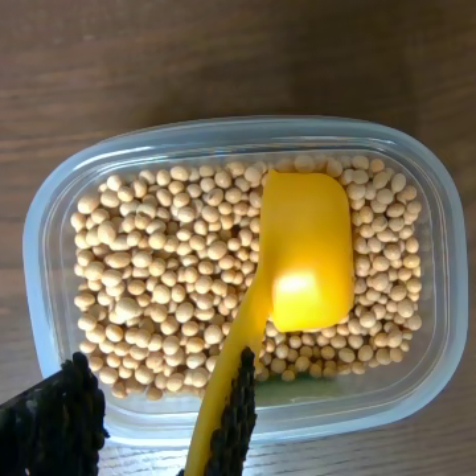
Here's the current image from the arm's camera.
[request] In which vertical direction within the image would the gripper move toward the bowl near 310,409?
[reply] Down.
[request] Tell me if the yellow scoop near 300,288 is up or down from the bowl near 310,409 in this photo.
[reply] Up.
